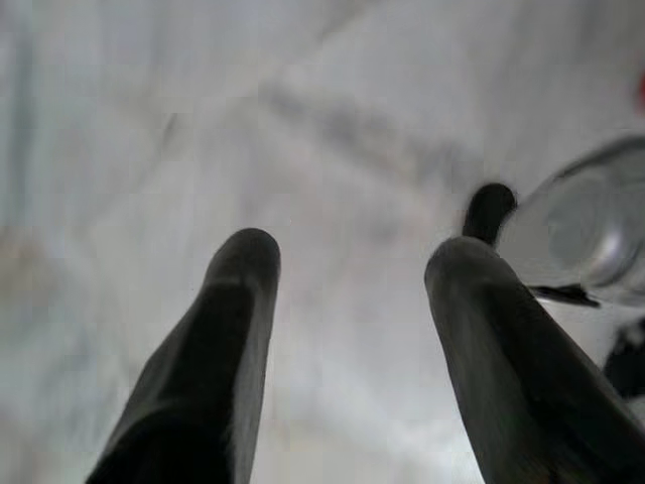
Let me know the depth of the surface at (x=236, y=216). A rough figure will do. About 67 cm
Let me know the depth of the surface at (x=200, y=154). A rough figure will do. About 70 cm
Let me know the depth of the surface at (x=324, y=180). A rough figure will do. About 63 cm
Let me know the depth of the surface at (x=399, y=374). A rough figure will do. About 62 cm
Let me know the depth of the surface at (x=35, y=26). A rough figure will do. About 84 cm
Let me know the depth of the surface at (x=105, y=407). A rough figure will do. About 81 cm
